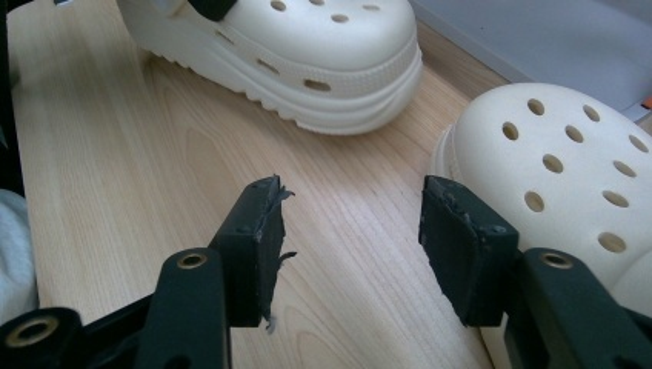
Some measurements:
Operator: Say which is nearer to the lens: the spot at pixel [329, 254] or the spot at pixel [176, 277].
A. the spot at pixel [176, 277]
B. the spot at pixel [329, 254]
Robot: A. the spot at pixel [176, 277]
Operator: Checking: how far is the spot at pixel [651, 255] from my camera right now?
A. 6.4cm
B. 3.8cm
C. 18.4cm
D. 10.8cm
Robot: D. 10.8cm
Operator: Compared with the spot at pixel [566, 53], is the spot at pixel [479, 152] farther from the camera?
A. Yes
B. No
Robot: B. No
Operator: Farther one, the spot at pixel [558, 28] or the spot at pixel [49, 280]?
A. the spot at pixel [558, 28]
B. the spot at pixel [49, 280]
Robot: A. the spot at pixel [558, 28]
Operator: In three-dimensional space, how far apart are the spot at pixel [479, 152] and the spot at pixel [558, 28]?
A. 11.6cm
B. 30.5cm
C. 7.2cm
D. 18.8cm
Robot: D. 18.8cm
